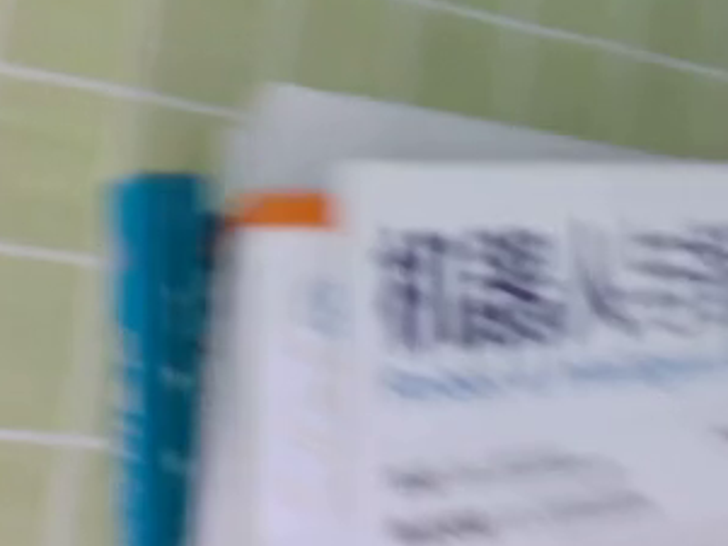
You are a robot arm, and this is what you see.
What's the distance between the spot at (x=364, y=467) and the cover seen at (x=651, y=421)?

2.7 inches

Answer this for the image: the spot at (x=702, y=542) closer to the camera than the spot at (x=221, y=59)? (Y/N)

Y

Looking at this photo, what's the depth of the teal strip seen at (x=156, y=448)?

13.8 inches

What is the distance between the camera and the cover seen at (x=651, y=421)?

12.7 inches

